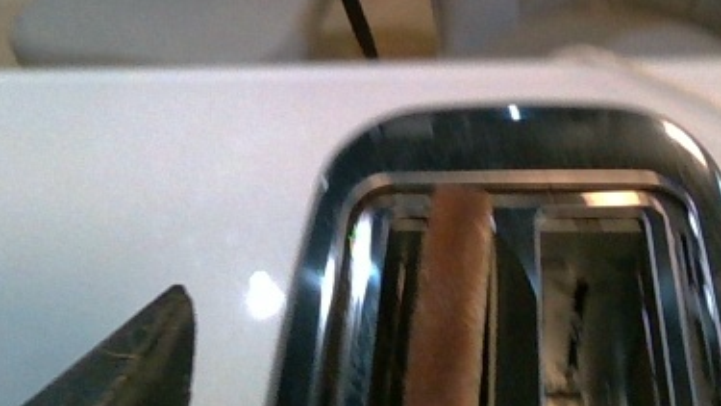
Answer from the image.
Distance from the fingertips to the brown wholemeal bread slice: 0.10 meters.
